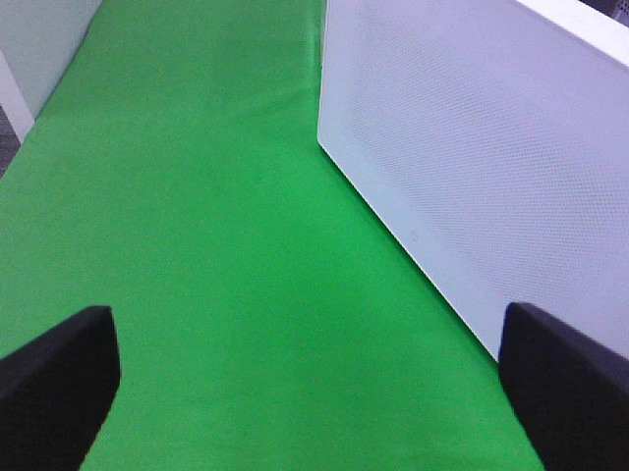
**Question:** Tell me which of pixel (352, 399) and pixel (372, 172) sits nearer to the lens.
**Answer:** pixel (352, 399)

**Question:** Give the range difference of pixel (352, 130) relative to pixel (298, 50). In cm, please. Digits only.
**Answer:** -22.0

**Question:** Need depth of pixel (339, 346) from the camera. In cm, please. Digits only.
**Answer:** 39.2

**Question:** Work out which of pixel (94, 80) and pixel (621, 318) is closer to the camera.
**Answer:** pixel (621, 318)

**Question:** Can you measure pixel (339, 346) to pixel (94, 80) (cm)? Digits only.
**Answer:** 47.3

